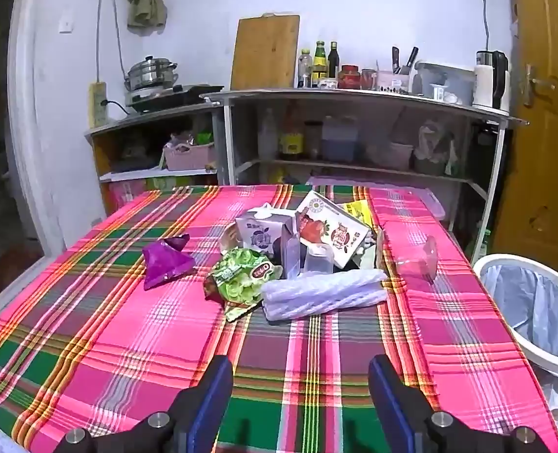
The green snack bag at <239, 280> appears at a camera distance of 26 centimetres.
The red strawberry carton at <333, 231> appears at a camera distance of 30 centimetres.
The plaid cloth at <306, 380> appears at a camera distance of 19 centimetres.
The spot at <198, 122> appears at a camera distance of 116 centimetres.
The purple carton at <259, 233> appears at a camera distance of 28 centimetres.
